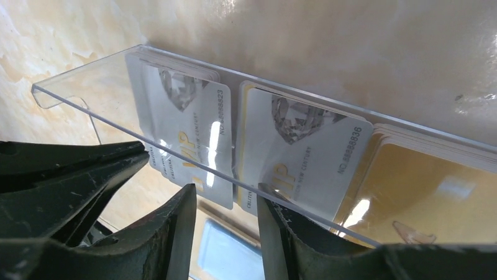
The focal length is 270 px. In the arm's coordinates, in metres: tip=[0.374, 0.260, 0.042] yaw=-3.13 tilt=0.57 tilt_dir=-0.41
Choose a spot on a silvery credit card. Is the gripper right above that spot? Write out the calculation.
Silvery credit card: pixel (302, 140)
Where the gripper would land: (230, 183)
Gap right in the picture ≈ 0.034 m
Gap up in the picture ≈ 0.039 m
Picture right, in the arm's axes = (cos(yaw), sin(yaw)) = (cos(-3.13), sin(-3.13)) = (-1.000, -0.012)
Picture up, in the arm's axes = (-sin(yaw), cos(yaw)) = (0.012, -1.000)
Move = gap right × picture right + gap up × picture up = 0.034 × (-1.000, -0.012) + 0.039 × (0.012, -1.000) = (-0.034, -0.039) m
New position = tip + move = (0.374, 0.260) + (-0.034, -0.039) = (0.340, 0.221) m
Length of the move = √((-0.034)² + (-0.039)²) = 0.052 m
Lined up (within 0.02 m)? 0.052 ≥ 0.02, so no
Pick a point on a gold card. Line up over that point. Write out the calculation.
Gold card: pixel (424, 202)
Where the gripper would land: (230, 183)
Gap right in the picture ≈ 0.084 m
Gap up in the picture ≈ 0.032 m, after correcting for the viewing angle (in raw pixels, the point is below the landing spot)
Picture right, in the arm's axes = (cos(yaw), sin(yaw)) = (cos(-3.13), sin(-3.13)) = (-1.000, -0.012)
Picture up, in the arm's axes = (-sin(yaw), cos(yaw)) = (0.012, -1.000)
Move = gap right × picture right + gap up × picture up = 0.084 × (-1.000, -0.012) + 0.032 × (0.012, -1.000) = (-0.084, -0.033) m
New position = tip + move = (0.374, 0.260) + (-0.084, -0.033) = (0.290, 0.227) m
Length of the move = √((-0.084)² + (-0.033)²) = 0.090 m
Lined up before the move (within 0.02 m)? 0.090 ≥ 0.02, so no
